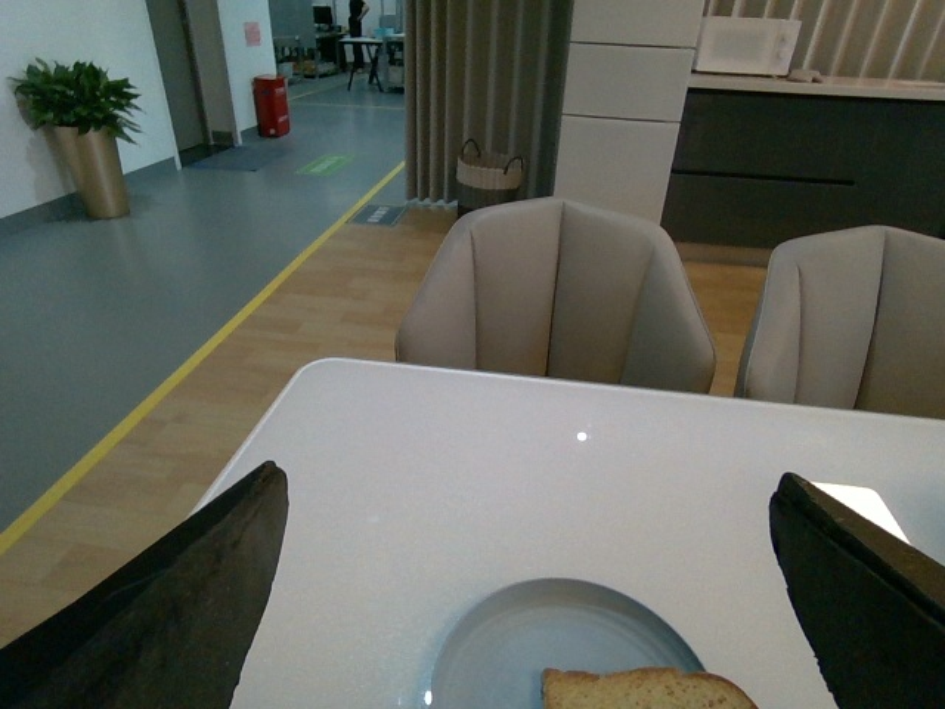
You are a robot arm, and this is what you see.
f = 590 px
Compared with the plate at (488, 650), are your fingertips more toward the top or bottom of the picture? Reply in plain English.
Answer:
The fingertips are nearer the top of the picture than the plate at (488, 650).
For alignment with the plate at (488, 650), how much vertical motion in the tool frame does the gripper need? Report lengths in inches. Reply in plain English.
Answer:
Estimate: 13.7 inches down.
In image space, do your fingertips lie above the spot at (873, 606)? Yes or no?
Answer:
Yes.
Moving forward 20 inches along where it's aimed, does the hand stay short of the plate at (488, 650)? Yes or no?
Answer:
no
